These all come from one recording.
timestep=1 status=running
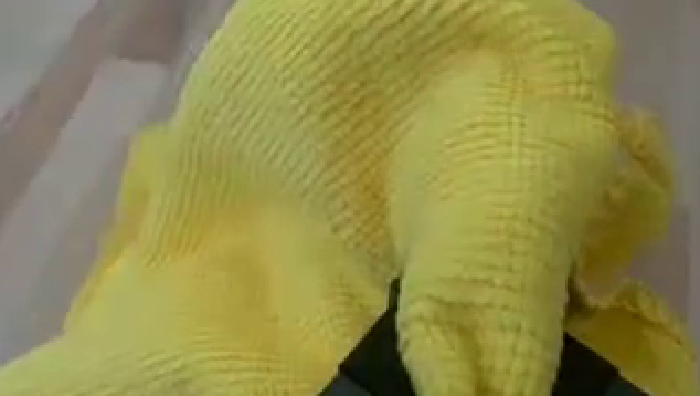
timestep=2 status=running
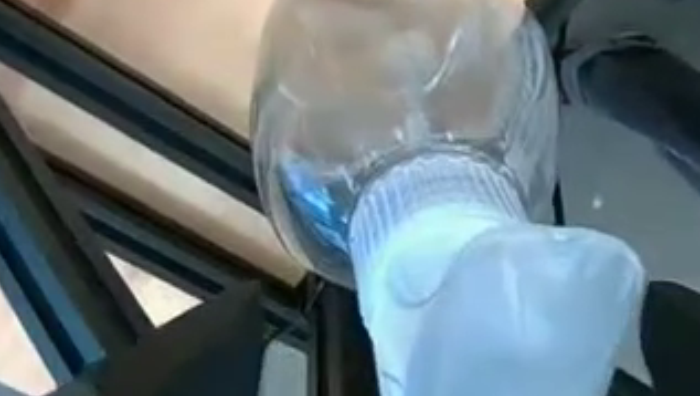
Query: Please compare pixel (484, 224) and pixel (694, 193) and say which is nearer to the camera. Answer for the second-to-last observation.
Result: Pixel (484, 224).
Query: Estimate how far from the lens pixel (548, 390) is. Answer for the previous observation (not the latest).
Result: 7.0 cm.
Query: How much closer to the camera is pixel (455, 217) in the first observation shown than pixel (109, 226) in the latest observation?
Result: 26.0 cm.
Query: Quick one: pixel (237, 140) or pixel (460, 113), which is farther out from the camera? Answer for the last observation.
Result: Pixel (237, 140).
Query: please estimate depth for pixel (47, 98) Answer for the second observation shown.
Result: 33.5 cm.
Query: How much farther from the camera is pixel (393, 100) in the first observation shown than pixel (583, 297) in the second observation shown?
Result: 3.2 cm.
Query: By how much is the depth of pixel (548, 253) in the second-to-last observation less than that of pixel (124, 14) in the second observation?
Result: 23.1 cm.
